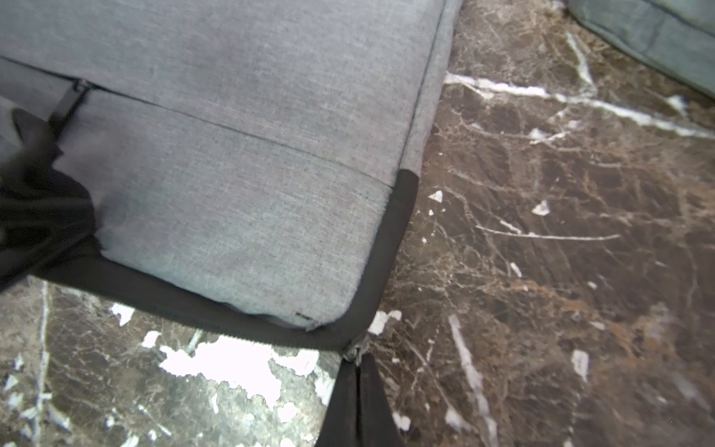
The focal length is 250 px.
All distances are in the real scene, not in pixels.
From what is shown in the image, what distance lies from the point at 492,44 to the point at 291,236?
160 mm

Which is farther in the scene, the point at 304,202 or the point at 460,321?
the point at 460,321

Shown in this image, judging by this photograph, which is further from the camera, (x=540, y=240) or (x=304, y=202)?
(x=540, y=240)

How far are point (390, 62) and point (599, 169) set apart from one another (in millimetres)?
120

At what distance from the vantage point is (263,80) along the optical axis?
112 mm

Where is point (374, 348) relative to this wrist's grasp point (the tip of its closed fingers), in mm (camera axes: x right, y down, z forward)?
(9, 7, 29)

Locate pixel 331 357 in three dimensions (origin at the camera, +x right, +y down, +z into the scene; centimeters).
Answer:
(-1.1, 6.2, 12.6)

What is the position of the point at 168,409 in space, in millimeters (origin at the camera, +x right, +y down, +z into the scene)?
(-96, 90, 129)

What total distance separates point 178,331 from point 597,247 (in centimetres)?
22.1

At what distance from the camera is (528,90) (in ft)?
0.469

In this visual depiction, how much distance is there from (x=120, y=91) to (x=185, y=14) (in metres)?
0.048

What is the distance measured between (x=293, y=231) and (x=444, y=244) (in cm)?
7.8

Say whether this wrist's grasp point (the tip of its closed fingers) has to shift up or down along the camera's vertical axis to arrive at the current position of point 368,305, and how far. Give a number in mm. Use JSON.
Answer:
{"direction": "up", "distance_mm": 21}

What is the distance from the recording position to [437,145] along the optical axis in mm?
142

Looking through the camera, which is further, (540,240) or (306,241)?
(540,240)

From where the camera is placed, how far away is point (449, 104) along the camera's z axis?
14.6cm

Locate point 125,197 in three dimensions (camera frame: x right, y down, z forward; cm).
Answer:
(-9.9, -1.1, 10.8)

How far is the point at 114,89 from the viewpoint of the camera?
4.59 inches

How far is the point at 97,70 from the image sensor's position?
11.9cm

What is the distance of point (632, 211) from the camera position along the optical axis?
12.4 centimetres

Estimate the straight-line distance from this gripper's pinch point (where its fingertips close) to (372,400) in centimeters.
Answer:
2.6

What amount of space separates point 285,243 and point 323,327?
34 millimetres

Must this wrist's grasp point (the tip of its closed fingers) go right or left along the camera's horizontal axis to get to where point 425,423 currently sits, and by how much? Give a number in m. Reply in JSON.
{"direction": "right", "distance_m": 0.032}

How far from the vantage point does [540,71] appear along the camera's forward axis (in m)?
0.144

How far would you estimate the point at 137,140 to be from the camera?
0.369 ft
